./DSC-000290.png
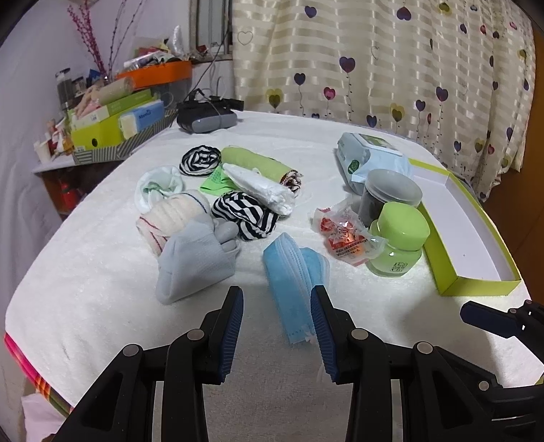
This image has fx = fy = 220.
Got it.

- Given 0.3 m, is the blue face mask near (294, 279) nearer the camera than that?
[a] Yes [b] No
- [a]
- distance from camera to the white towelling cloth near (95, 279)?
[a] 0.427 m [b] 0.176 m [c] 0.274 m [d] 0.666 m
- [b]
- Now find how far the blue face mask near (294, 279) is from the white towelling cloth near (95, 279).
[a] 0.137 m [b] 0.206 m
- [b]
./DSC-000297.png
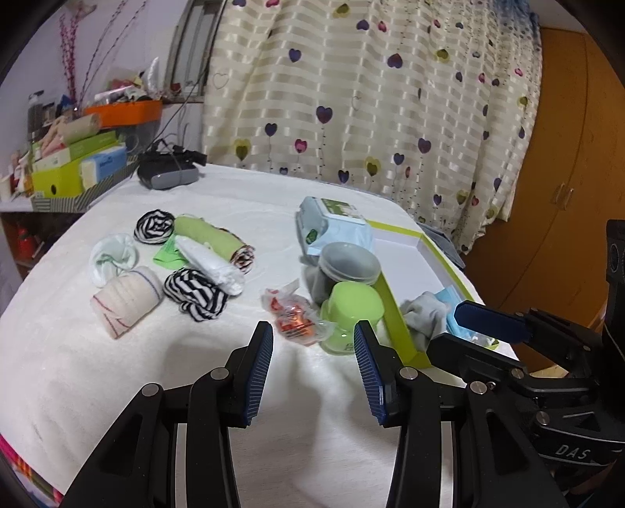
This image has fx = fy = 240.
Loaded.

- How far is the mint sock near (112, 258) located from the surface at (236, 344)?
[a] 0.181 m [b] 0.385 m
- [a]
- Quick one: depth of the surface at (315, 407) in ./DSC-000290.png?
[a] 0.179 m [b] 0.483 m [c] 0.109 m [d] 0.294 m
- [c]
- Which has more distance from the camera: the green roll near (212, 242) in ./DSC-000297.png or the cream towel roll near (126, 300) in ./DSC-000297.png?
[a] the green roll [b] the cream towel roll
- [a]
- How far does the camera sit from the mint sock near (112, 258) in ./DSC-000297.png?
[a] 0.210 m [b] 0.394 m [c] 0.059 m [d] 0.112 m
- [a]
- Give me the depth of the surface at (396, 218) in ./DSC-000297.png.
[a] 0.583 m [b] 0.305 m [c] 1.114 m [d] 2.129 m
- [a]
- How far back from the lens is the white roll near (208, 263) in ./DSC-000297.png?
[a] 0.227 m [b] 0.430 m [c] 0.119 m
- [a]
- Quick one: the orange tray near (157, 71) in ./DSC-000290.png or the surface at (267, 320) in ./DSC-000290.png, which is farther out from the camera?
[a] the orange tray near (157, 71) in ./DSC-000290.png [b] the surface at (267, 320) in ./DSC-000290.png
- [a]
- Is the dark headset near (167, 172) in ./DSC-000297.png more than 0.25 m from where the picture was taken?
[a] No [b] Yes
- [b]
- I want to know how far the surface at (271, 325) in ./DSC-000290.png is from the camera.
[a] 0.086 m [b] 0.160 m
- [b]
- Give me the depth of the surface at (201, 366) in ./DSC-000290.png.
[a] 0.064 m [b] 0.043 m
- [a]
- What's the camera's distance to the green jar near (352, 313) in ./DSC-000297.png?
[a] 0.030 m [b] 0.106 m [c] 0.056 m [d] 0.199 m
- [d]
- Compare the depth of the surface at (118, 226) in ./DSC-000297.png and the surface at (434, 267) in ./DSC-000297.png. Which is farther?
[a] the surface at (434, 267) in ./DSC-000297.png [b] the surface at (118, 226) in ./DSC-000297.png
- [a]
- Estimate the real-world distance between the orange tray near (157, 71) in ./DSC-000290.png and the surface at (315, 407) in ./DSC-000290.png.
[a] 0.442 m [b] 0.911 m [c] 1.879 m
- [b]
